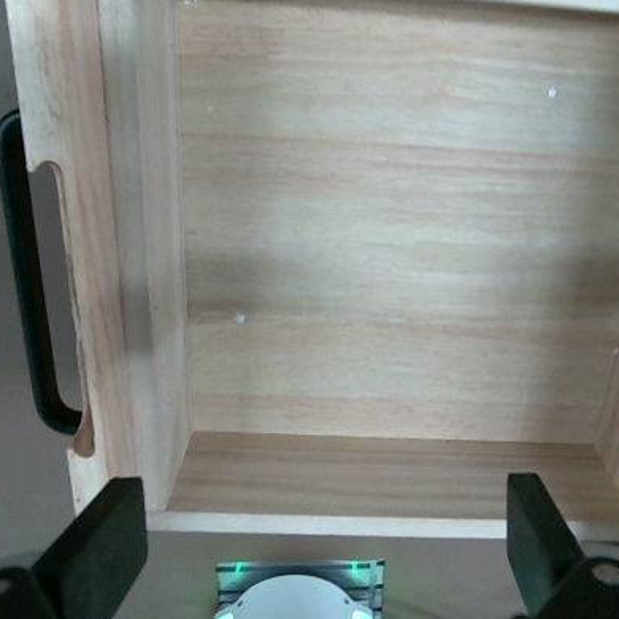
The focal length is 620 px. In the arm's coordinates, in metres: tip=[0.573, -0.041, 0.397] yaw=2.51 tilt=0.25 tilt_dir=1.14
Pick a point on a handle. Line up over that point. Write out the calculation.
Handle: pixel (27, 296)
Spot straight below the gripper: (325, 218)
Offset right in the picture: about -0.138 m
Offset up in the picture: about -0.013 m
Picture right, in the arm's axes = (cos(yaw), sin(yaw)) = (cos(2.51), sin(2.51)) = (-0.807, 0.590)
Picture up, in the arm's axes = (-sin(yaw), cos(yaw)) = (-0.590, -0.807)
Move = offset right * picture right + offset up * picture up = -0.138 * (-0.807, 0.590) + (-0.013) * (-0.590, -0.807) = (0.119, -0.071) m
New position = tip + move = (0.573, -0.041) + (0.119, -0.071) = (0.692, -0.112) m
Distance to move = sqrt(0.119^2 + (-0.071)^2) = 0.139 m
Already lined up (within 0.02 m)? 0.139 >= 0.02, so no
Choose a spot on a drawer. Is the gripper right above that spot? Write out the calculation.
Drawer: pixel (394, 234)
Spot straight below the gripper: (325, 218)
Offset right in the picture: about 0.037 m
Offset up in the picture: about -0.010 m
Picture right, in the arm's axes = (cos(yaw), sin(yaw)) = (cos(2.51), sin(2.51)) = (-0.807, 0.590)
Picture up, in the arm's axes = (-sin(yaw), cos(yaw)) = (-0.590, -0.807)
Move = offset right * picture right + offset up * picture up = 0.037 * (-0.807, 0.590) + (-0.010) * (-0.590, -0.807) = (-0.024, 0.030) m
New position = tip + move = (0.573, -0.041) + (-0.024, 0.030) = (0.549, -0.011) m
Distance to move = sqrt((-0.024)^2 + 0.030^2) = 0.038 m
Lined up (within 0.02 m)? 0.038 >= 0.02, so no
